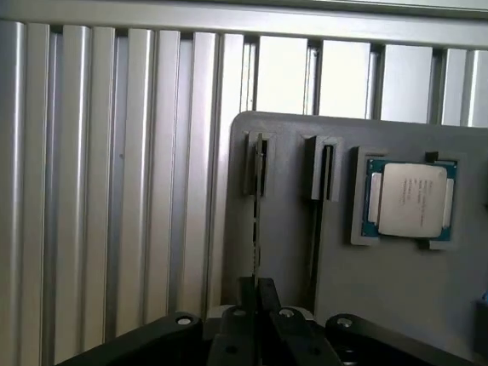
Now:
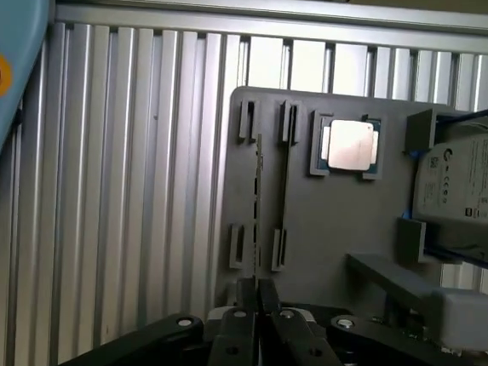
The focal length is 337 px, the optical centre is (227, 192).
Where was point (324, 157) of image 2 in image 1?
[372, 219]
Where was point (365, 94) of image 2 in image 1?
[428, 119]
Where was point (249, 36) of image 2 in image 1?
[258, 35]
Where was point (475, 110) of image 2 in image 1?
out of view
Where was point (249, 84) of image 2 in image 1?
[259, 107]
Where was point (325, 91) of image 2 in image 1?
[370, 113]
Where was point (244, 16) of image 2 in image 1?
[250, 6]
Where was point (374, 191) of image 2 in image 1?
[443, 264]
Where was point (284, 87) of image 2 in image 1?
[310, 106]
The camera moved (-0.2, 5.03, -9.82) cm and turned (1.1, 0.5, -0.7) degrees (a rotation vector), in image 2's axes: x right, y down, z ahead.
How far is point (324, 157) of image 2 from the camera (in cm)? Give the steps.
Same point in image 1: (372, 219)
Lens distortion: small
With the camera's turn undone = (372, 219) rotated by (-1.1, -0.5, 0.7) degrees = (368, 227)
Disparity in y = 227 - 157 = 70 px
Pixels from centre = 227 - 192 = 35 px
Depth = (focal length * move down - pixels from centre * move ahead) / disparity = (337 * 5.03 - 35 * (-9.82)) / 70 = (1695.11 - (-343.7)) / 70 = 2038.81 / 70 = 29.1 cm
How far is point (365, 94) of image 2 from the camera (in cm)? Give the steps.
Same point in image 1: (428, 119)
Lens distortion: small
With the camera's turn undone = (428, 119) rotated by (-1.1, -0.5, 0.7) degrees = (424, 129)
Disparity in x = 424 - 365 = 59 px
Pixels from centre = 424 - 227 = 197 px
Depth = (focal length * move right - pixels from centre * move ahead) / disparity = (337 * (-0.2) - 197 * (-9.82)) / 59 = (-67.4 - (-1934.54)) / 59 = 1867.14 / 59 = 31.6 cm
